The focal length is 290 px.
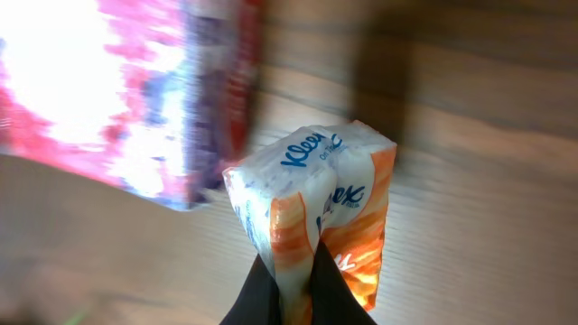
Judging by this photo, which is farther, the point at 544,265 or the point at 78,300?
the point at 78,300

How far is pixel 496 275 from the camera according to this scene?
0.15 meters

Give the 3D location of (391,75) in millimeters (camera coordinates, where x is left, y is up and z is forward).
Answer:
(-46, 38, 129)

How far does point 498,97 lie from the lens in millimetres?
119

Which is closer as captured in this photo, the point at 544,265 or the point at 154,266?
the point at 544,265

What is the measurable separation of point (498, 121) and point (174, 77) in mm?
131

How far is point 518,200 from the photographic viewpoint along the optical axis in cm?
13.2

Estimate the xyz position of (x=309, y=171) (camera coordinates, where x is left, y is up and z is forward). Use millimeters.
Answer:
(-6, -3, 80)

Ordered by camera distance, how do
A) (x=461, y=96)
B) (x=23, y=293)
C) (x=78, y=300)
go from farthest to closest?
1. (x=23, y=293)
2. (x=78, y=300)
3. (x=461, y=96)

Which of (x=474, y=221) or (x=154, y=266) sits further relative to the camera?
(x=154, y=266)

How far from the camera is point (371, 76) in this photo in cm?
13.1

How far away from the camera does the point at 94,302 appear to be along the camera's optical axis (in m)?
0.31

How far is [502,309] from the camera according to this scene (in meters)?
0.16

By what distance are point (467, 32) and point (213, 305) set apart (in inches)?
9.73

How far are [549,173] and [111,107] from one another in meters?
0.19

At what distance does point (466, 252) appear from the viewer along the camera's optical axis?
5.89 inches

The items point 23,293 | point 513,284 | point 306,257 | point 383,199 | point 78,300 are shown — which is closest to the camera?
point 306,257

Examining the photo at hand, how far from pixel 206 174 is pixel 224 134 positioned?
0.02 m

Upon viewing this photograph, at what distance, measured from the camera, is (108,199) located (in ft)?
0.75

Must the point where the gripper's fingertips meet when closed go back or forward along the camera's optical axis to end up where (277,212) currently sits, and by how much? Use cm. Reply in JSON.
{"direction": "back", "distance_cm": 2.3}

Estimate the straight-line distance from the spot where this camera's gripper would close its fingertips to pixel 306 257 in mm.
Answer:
21

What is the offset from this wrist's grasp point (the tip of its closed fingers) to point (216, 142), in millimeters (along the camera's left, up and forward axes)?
(30, 43, 31)

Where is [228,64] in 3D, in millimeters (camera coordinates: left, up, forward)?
(24, 40, 121)

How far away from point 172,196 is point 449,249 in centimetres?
14.1

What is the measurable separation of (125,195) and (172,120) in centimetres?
13.9

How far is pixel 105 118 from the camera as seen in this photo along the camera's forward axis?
0.404 feet

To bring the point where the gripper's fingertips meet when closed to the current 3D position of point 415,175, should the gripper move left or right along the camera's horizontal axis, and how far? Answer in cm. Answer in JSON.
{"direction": "right", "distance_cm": 6.3}
